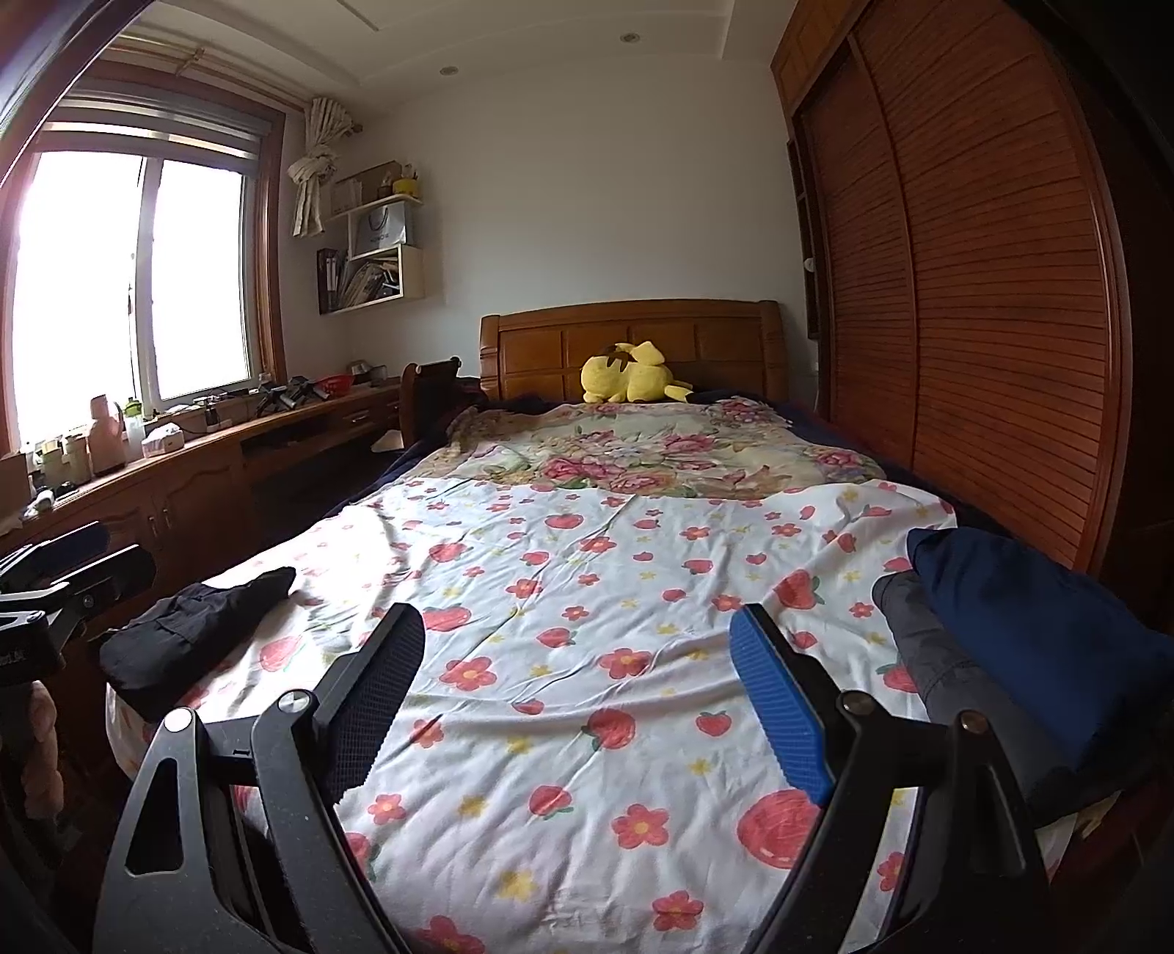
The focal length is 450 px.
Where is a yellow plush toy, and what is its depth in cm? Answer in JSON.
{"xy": [629, 372], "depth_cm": 176.9}
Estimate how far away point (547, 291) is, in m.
1.94
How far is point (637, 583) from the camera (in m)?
0.62
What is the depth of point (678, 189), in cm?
169.4
